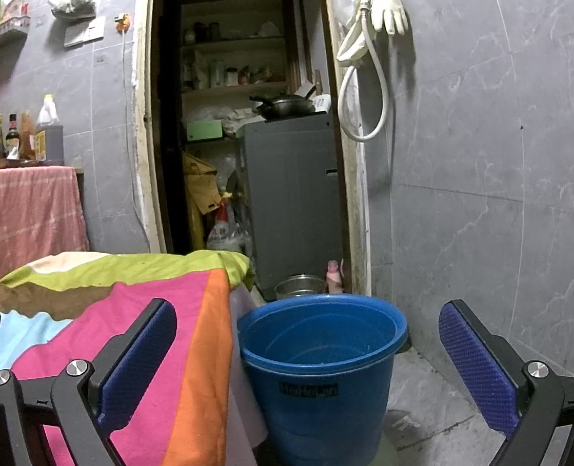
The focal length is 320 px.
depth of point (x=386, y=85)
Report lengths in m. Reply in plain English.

Point (x=386, y=85) sits 0.863 meters from the camera.

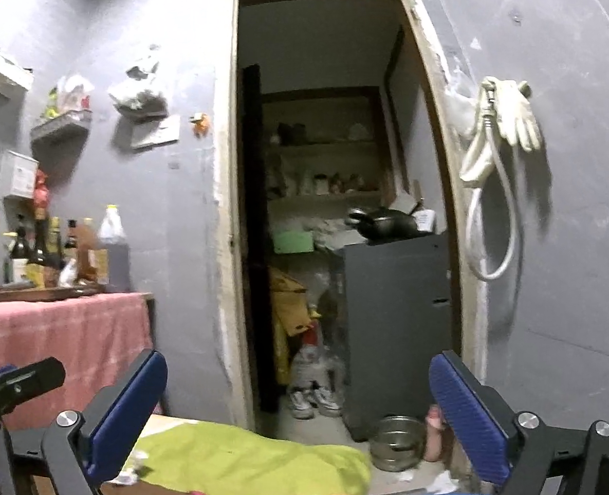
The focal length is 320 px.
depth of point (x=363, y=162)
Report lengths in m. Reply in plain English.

Point (x=363, y=162) sits 2.154 meters from the camera.

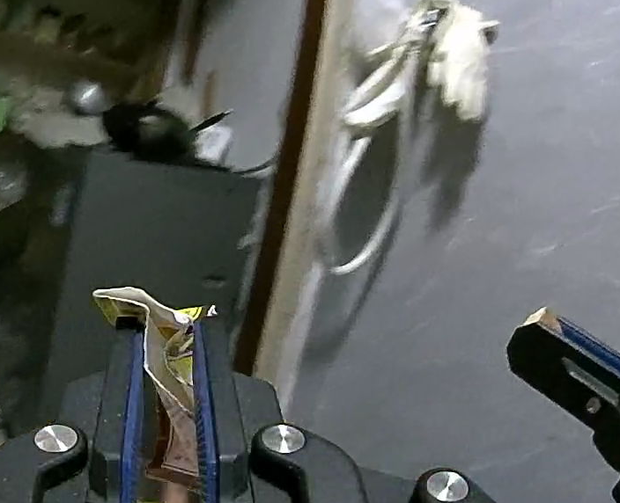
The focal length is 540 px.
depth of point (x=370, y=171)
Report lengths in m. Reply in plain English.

Point (x=370, y=171) sits 1.050 meters from the camera.

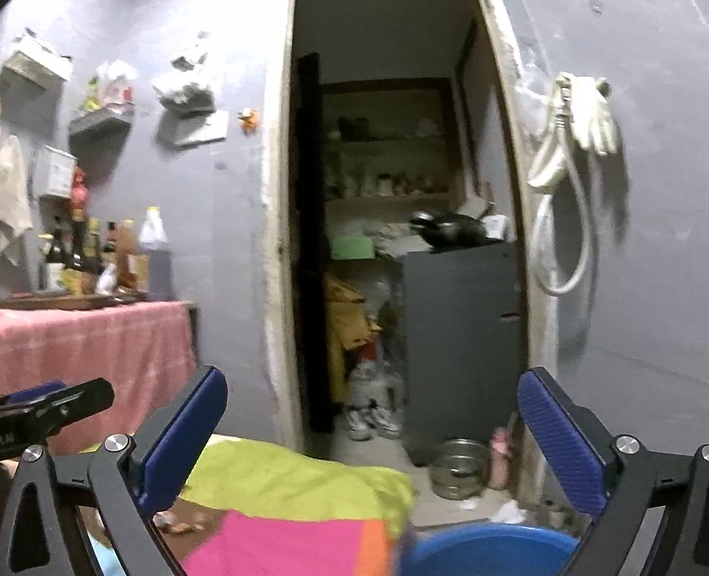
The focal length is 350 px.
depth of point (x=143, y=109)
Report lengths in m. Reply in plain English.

Point (x=143, y=109) sits 0.903 meters from the camera.

